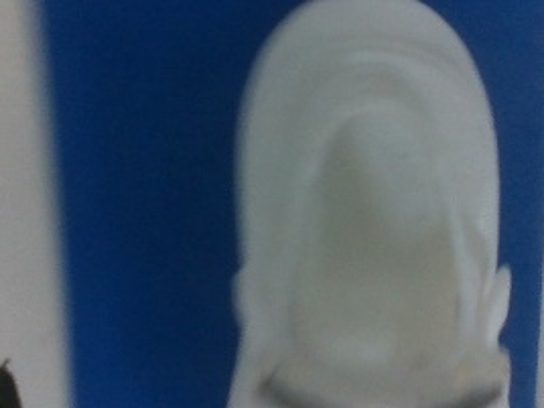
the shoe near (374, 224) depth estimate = 16.6 centimetres
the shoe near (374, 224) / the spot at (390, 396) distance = 3.1 centimetres
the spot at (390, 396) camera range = 16.1 centimetres
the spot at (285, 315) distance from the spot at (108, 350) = 4.2 centimetres
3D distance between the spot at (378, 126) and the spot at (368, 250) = 2.3 centimetres
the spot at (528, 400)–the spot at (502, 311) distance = 2.2 centimetres
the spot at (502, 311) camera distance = 18.3 centimetres
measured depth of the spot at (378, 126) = 16.6 centimetres
